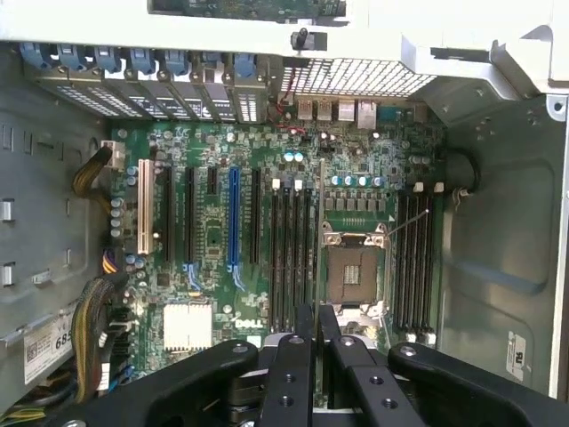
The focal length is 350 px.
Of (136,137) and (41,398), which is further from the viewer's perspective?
(136,137)

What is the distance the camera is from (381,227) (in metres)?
0.348

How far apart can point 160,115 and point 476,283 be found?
1.041 ft

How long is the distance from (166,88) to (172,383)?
0.206 meters

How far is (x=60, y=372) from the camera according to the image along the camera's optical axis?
280mm

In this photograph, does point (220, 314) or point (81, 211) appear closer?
point (81, 211)

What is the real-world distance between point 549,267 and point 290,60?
0.685 ft

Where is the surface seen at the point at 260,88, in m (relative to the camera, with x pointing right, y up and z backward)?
(-0.016, 0.085, -0.231)

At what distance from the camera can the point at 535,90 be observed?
0.200m

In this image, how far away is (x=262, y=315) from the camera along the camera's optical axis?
344 millimetres

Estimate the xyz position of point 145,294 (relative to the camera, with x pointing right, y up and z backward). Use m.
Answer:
(-0.134, -0.075, -0.337)

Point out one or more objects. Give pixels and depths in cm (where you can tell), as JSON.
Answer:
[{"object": "ram", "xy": [318, 254]}, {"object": "CPU socket", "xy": [355, 271], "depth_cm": 34.9}]

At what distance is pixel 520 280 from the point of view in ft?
0.821

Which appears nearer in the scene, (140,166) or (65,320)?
(65,320)

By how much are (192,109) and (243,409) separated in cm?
24.9

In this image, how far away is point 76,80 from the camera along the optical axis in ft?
0.722

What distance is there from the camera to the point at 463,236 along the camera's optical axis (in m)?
0.325

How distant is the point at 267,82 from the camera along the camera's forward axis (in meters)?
0.229
